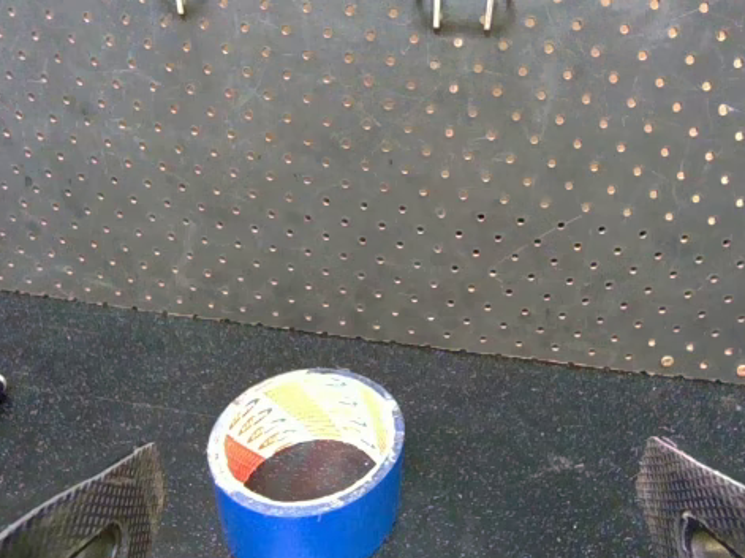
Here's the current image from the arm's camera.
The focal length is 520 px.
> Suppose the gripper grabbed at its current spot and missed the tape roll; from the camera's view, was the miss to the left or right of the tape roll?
right
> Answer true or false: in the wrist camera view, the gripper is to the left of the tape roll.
false
